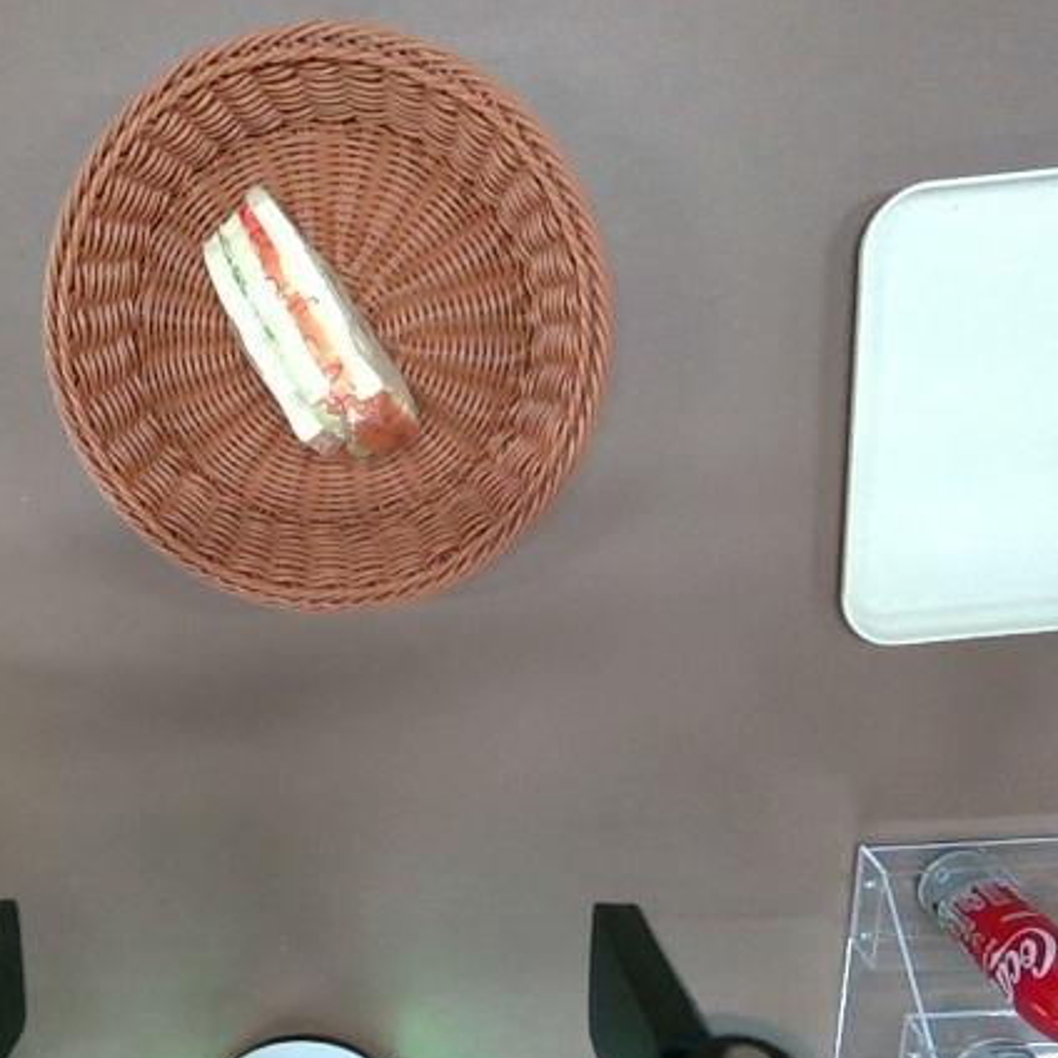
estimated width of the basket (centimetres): 29
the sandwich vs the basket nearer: sandwich
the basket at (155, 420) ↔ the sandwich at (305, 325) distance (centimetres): 14
